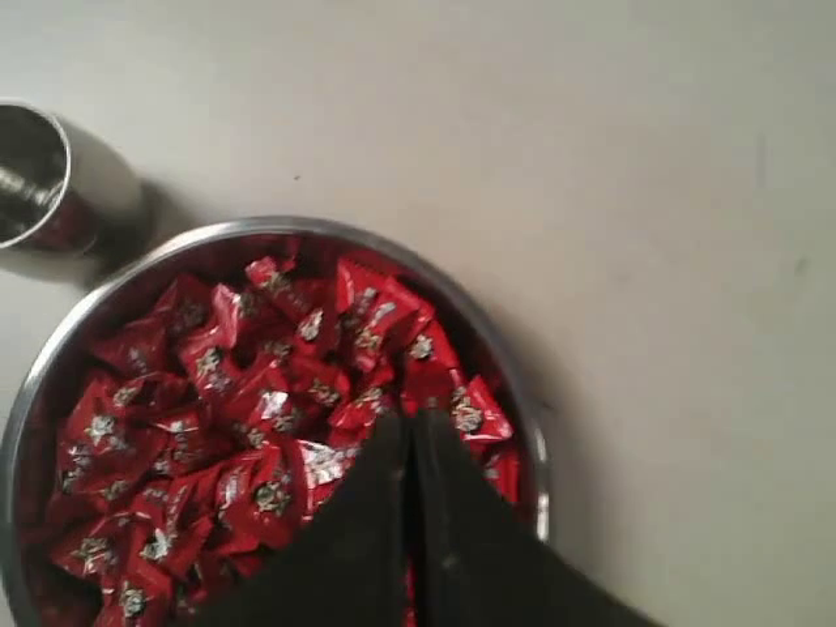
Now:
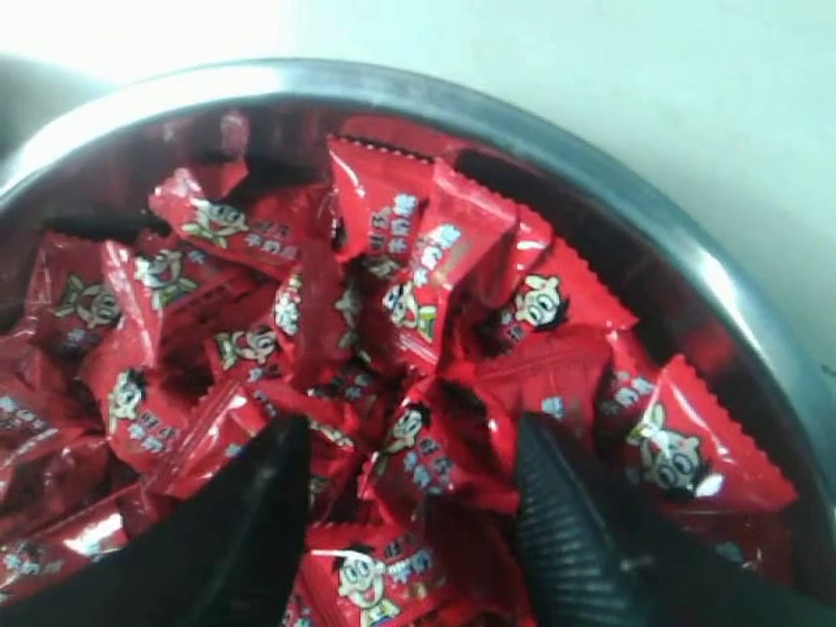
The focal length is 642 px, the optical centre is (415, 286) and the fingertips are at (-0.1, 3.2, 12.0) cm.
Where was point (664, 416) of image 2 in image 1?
[469, 401]
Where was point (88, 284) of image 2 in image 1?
[192, 303]
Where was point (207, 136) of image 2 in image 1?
[278, 245]
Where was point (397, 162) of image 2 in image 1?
[370, 273]
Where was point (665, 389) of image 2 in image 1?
[471, 390]
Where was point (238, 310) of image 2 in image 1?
[271, 331]
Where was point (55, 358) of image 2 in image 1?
[166, 337]
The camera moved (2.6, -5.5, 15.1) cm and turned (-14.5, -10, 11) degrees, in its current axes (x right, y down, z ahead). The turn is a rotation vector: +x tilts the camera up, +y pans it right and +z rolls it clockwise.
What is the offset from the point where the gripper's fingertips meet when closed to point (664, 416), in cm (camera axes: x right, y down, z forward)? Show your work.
In image 1: (469, 401)
Lens distortion: small
Without the rotation = (469, 401) rotated by (14.5, 10, -11) degrees = (589, 215)
Disparity in y = 215 - 416 = -201 px
Pixels from centre = 215 - 286 = -71 px
Depth = (focal length × move down - pixels from centre × move ahead) / disparity = (642 × (-5.5) - (-71) × 15.1) / (-201) = (-3531 - (-1072.1)) / (-201) = -2458.9 / (-201) = 12.2 cm
Right of the camera = (x - centre x) × depth / focal length = (664 - 415) × 12.2 / 642 = 4.7 cm
Down from the camera = (y - centre y) × depth / focal length = (416 - 286) × 12.2 / 642 = 2.5 cm
From the fingertips = (right, down, depth) - fingertips = (4.7, 2.5, 12.2) - (-0.1, 3.2, 12.0) = (4.8, -0.7, 0.2) cm
Would the fingertips close on that exact spot? maybe
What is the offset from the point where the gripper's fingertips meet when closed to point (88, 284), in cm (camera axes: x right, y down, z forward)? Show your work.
In image 1: (192, 303)
Lens distortion: small
Without the rotation = (192, 303) rotated by (14.5, 10, -11) degrees = (300, 173)
Disparity in x = 300 - 88 = 212 px
Pixels from centre = 300 - 415 = -115 px
Depth = (focal length × move right - pixels from centre × move ahead) / disparity = (642 × 2.6 - (-115) × 15.1) / 212 = (1669.2 - (-1736.5)) / 212 = 3405.7 / 212 = 16.1 cm
Right of the camera = (x - centre x) × depth / focal length = (88 - 415) × 16.1 / 642 = -8.2 cm
Down from the camera = (y - centre y) × depth / focal length = (284 - 286) × 16.1 / 642 = -0.1 cm
From the fingertips = (right, down, depth) - fingertips = (-8.2, -0.1, 16.1) - (-0.1, 3.2, 12.0) = (-8.1, -3.3, 4.1) cm
Would the fingertips close on that exact spot? no
